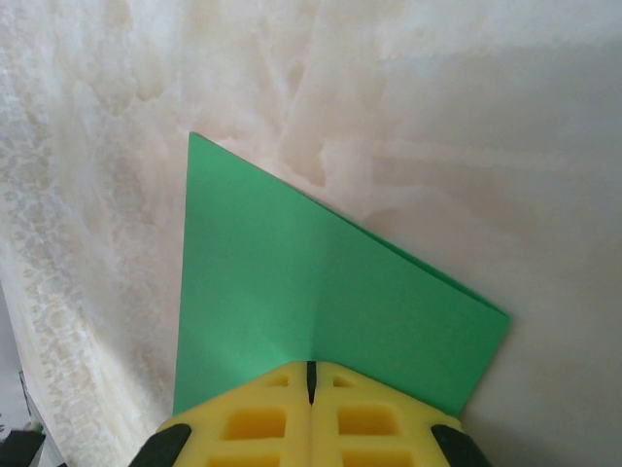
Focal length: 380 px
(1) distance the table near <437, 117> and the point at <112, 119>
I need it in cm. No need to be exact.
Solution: Approximately 13 cm.
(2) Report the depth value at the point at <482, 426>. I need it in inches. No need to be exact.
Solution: Approximately 3 in.
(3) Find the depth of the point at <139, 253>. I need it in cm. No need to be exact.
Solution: Approximately 16 cm.
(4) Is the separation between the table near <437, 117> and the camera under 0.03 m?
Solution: No.
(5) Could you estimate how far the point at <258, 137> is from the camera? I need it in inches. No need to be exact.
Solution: Approximately 4 in.
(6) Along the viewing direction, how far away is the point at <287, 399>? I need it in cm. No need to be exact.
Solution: Approximately 7 cm.
